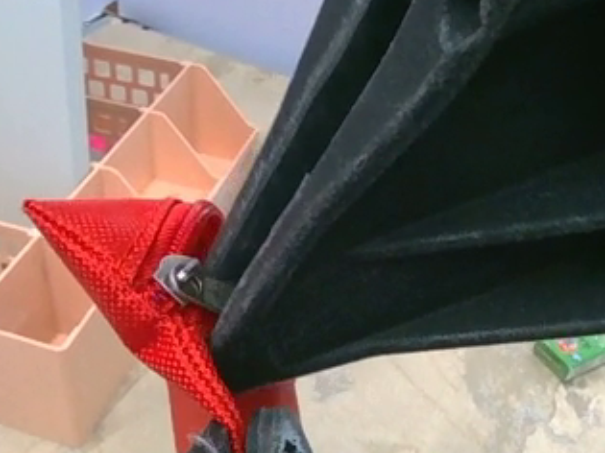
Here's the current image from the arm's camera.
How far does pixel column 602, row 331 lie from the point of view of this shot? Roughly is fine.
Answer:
5 inches
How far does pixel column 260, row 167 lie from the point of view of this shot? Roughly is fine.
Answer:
6 inches
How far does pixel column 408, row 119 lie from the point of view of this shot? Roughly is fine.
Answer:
4 inches
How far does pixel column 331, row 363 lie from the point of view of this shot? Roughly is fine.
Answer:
6 inches
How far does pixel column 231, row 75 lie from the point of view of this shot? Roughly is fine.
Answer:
34 inches
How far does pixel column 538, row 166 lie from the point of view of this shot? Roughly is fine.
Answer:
5 inches
